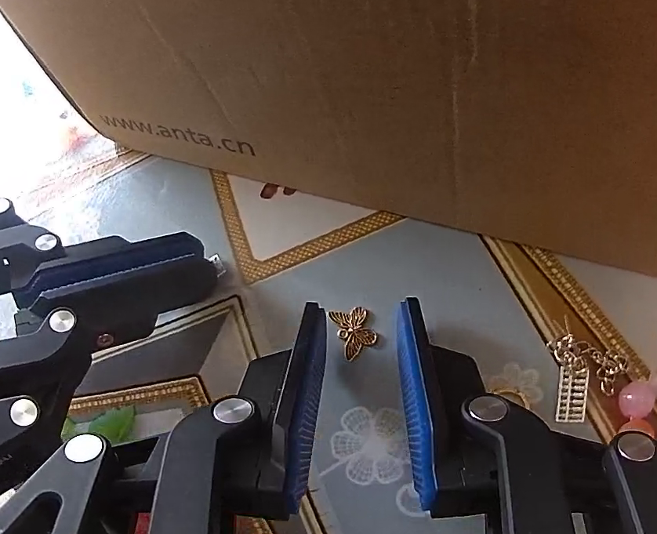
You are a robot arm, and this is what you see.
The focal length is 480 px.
Could you figure out which of the surface at (x=56, y=320) and the surface at (x=52, y=205) is farther away? The surface at (x=52, y=205)
So how far away from us is the small gold butterfly charm in this picture, in inches? 5.2 inches
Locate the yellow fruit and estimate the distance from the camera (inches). Can't see any yellow fruit
Where in the image do you see the little ladder-shaped pendant, and how far from the camera (in inches)? (x=576, y=377), 4.3 inches
